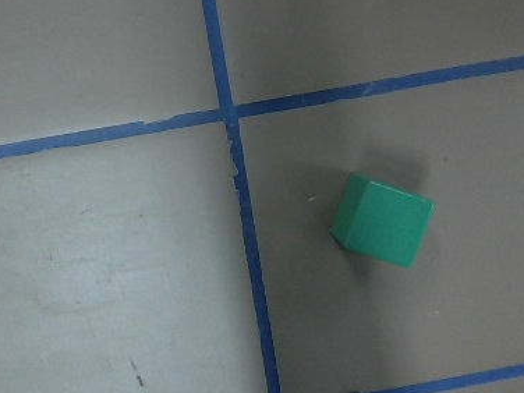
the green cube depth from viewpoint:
45 centimetres
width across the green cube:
6 centimetres
